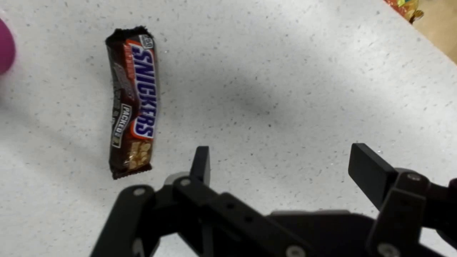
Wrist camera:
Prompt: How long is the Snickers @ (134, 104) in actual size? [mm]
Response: Approximately 120 mm.

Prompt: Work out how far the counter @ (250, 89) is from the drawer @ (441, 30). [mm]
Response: Approximately 292 mm.

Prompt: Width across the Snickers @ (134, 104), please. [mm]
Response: Approximately 39 mm.

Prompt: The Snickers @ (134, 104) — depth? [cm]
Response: Approximately 21.0 cm.

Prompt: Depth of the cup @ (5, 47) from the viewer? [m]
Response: Approximately 0.210 m.

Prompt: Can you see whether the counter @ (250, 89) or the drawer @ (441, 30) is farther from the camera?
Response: The drawer.

